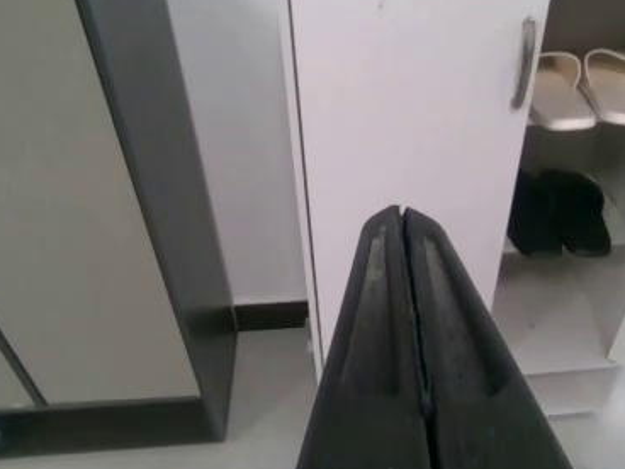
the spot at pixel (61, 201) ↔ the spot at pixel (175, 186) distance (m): 0.146
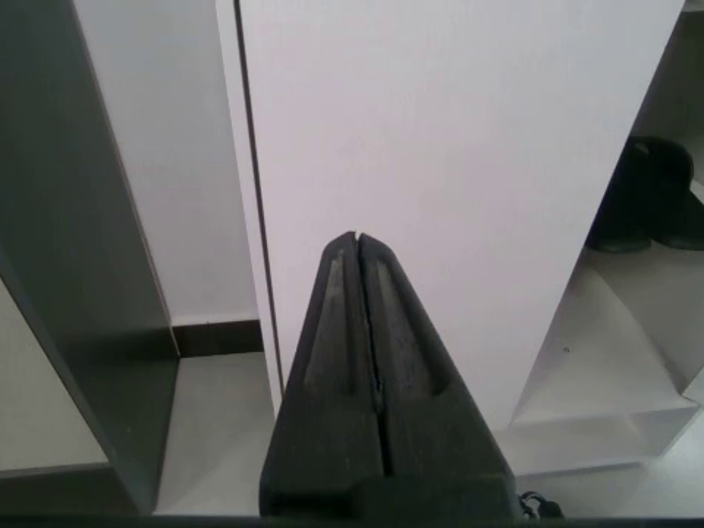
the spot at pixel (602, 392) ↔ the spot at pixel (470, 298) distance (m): 0.266
